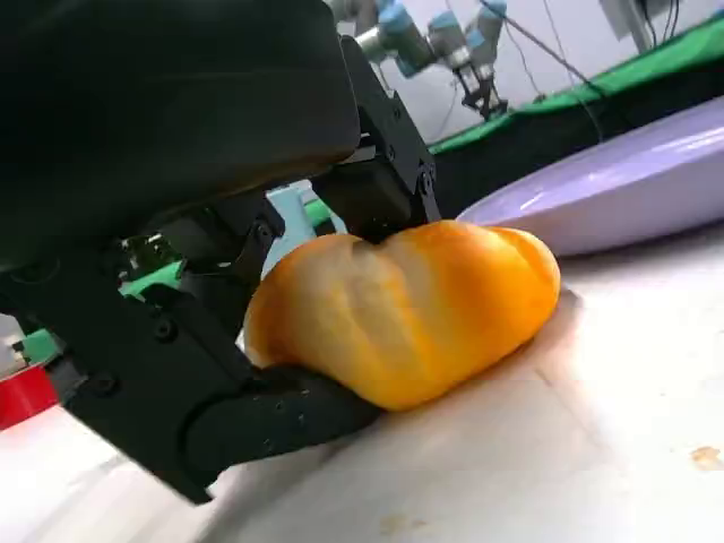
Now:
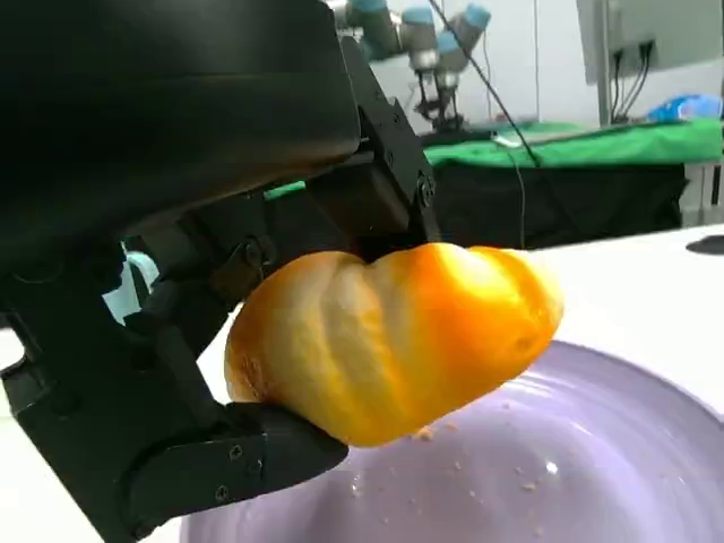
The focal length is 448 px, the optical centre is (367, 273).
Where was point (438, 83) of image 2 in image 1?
[477, 75]
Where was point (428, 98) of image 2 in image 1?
[471, 91]
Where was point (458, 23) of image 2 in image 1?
[478, 23]
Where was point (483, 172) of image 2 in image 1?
[551, 117]
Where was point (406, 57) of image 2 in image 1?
[441, 60]
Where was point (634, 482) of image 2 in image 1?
out of view
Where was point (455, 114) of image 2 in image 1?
[498, 101]
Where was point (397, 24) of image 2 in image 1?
[426, 34]
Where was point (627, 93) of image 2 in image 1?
[664, 26]
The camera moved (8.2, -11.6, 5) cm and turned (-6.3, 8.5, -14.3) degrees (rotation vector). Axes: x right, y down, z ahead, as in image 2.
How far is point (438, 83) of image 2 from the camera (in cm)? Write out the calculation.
Same point in image 1: (477, 75)
Lens distortion: small
With the camera's turn undone = (477, 75) rotated by (6.3, -8.5, 14.3) degrees = (465, 48)
Shift in y = 48 - 83 = -35 px
Pixels from centre = 48 - 273 = -225 px
Depth = (focal length * move down - pixels from centre * move ahead) / shift = (448 * (-11.6) - (-225) * 5) / (-35) = (-5196.8 - (-1125)) / (-35) = -4071.8 / (-35) = 116.3 cm
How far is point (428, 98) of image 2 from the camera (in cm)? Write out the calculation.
Same point in image 1: (471, 91)
Lens distortion: small
With the camera's turn undone = (471, 91) rotated by (6.3, -8.5, 14.3) degrees = (455, 62)
Shift in y = 62 - 98 = -36 px
Pixels from centre = 62 - 273 = -211 px
Depth = (focal length * move down - pixels from centre * move ahead) / shift = (448 * (-11.6) - (-211) * 5) / (-36) = (-5196.8 - (-1055)) / (-36) = -4141.8 / (-36) = 115.1 cm
